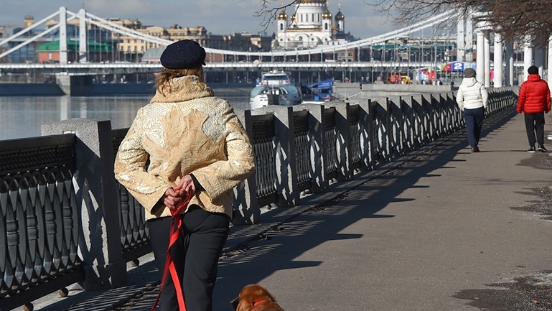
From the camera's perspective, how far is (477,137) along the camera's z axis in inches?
978

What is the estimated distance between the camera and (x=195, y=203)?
5158mm

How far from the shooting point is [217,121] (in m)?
5.24

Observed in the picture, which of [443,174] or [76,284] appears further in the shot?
[443,174]

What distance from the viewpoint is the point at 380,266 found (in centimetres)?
934

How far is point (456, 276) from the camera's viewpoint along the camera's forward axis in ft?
29.0

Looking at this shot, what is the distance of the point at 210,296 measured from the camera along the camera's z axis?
209 inches

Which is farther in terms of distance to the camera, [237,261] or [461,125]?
[461,125]

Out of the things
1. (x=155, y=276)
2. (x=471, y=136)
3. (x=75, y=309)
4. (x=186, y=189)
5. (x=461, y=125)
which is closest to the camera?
(x=186, y=189)

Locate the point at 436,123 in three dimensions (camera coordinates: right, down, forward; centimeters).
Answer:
(446, -90, 3234)

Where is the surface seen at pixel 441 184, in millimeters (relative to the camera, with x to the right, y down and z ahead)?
(2391, 416, 16862)

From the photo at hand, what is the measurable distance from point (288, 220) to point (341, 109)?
584 cm

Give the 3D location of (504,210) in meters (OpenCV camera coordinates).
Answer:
(2.66, 0.64, 13.50)

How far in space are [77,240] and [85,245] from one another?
0.27 ft

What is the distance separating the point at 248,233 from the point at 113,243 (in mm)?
2987

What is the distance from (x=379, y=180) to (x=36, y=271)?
10.6m

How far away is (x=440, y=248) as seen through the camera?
34.1 ft

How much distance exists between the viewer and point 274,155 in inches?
539

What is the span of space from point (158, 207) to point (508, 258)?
204 inches

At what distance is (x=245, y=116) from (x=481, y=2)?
44.9ft

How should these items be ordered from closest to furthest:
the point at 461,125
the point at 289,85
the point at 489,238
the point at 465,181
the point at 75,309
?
the point at 75,309
the point at 489,238
the point at 465,181
the point at 461,125
the point at 289,85

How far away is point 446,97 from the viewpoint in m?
36.5

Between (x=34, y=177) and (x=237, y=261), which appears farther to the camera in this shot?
(x=237, y=261)
